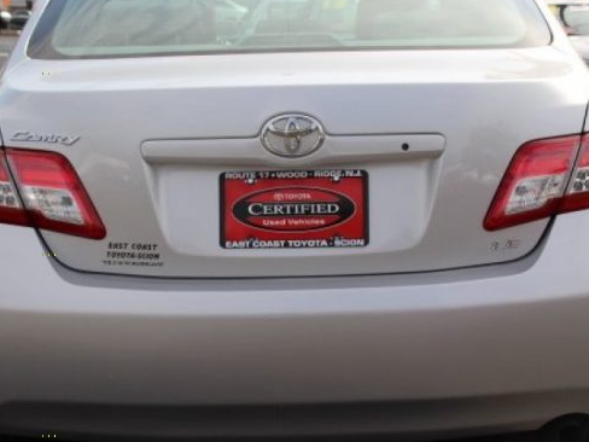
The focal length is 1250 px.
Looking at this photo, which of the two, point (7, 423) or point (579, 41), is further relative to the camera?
point (579, 41)

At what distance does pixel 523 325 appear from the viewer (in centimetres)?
285

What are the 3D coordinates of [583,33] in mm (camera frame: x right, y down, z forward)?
(3285, -2133, 14212)

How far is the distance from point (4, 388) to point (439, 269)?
41.6 inches

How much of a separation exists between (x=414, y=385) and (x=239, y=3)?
1396 millimetres

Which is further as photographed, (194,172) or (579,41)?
(579,41)

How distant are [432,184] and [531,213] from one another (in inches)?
9.8

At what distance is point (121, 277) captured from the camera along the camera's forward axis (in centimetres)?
290

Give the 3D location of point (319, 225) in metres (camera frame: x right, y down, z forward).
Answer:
(0.06, 0.01, 2.88)

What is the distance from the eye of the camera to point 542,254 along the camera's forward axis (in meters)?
2.92

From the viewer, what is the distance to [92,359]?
2.85 metres

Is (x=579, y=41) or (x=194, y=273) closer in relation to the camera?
(x=194, y=273)

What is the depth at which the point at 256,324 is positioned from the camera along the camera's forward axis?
2.80 metres

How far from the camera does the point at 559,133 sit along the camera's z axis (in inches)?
117

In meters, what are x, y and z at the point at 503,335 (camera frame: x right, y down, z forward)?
(0.47, 0.26, 2.84)

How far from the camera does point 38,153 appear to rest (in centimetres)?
294

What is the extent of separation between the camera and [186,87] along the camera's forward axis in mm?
2929

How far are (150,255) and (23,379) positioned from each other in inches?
16.3

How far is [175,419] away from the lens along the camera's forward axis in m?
2.91

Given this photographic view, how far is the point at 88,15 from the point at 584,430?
1832mm

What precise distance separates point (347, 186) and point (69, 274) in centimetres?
68
